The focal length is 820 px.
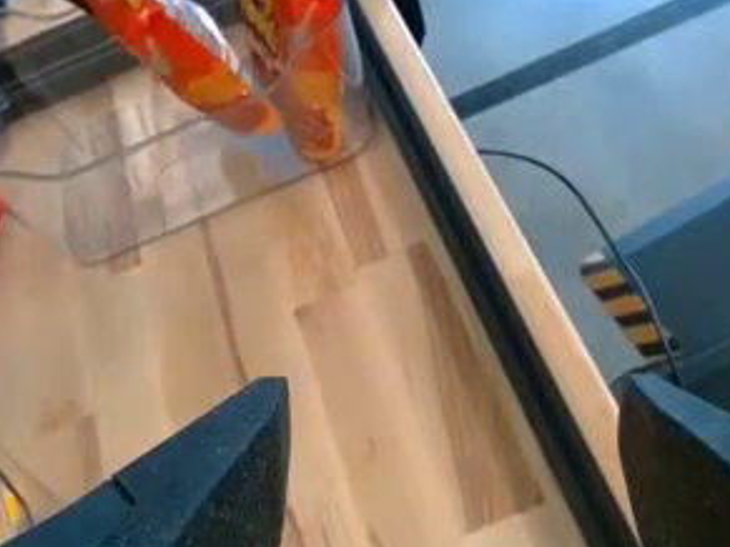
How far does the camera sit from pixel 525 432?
1.325 feet

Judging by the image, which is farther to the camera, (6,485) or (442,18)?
(442,18)

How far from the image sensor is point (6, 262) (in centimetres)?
58.4

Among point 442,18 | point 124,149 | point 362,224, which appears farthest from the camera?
point 442,18

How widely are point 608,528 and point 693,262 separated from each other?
3.414 feet

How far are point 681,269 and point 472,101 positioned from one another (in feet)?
2.01

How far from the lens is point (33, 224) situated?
1.961 feet

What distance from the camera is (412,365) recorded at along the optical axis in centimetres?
44.4

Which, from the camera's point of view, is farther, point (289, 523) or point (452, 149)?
point (452, 149)

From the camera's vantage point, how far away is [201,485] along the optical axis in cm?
7.4

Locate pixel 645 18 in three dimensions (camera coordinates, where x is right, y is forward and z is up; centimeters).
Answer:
(59.4, 169.6, 53.6)

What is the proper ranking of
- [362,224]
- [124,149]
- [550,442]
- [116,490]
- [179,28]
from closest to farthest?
[116,490] → [550,442] → [179,28] → [362,224] → [124,149]

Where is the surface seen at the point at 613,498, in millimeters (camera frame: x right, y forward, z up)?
(112, 362, -101)

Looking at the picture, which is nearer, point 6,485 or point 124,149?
point 6,485

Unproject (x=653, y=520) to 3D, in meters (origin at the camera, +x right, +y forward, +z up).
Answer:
(0.034, 0.093, -0.029)

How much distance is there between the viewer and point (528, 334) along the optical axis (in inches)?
16.80

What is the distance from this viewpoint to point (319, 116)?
1.704 feet

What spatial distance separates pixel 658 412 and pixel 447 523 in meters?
0.32

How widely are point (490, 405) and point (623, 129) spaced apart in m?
1.25

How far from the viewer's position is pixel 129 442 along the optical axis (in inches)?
18.42

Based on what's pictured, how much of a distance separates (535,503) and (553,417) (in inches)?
1.67

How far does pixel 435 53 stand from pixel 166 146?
132.4cm

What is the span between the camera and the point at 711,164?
1.44m
